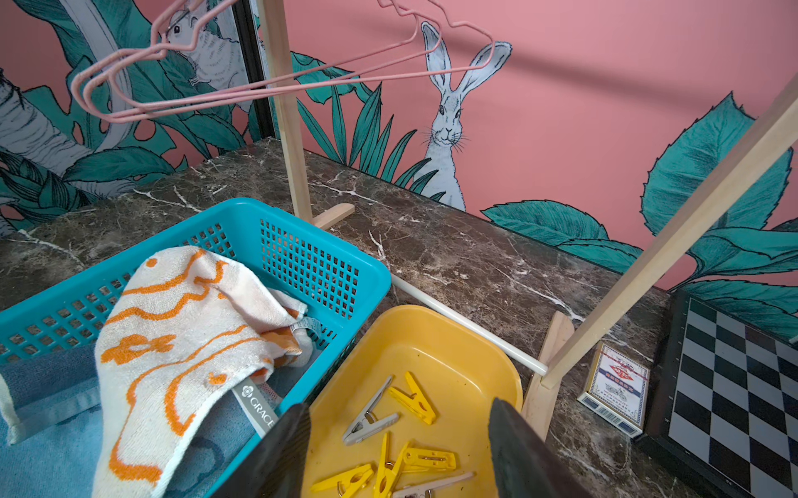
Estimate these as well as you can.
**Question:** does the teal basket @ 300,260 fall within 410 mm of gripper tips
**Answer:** yep

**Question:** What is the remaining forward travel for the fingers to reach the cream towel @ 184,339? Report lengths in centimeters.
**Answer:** 13.9 cm

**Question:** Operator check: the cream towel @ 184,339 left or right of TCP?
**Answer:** left

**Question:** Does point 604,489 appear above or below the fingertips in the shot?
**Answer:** below

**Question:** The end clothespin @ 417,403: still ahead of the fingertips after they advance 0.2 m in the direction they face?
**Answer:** nope

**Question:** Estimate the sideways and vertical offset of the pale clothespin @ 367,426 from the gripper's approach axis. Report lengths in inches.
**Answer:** left: 1.2 in, down: 7.4 in

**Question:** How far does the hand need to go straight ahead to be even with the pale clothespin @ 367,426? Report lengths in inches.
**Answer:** 4.8 in

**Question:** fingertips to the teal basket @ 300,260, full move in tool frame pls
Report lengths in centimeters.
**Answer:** left: 13.0 cm, down: 8.4 cm, forward: 26.9 cm

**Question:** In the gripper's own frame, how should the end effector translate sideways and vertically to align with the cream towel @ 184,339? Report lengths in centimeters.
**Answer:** left: 20.2 cm, down: 9.6 cm

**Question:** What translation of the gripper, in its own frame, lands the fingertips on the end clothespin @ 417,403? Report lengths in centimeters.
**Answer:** right: 2.2 cm, down: 18.0 cm, forward: 14.1 cm

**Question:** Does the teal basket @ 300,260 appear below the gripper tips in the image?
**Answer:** nope

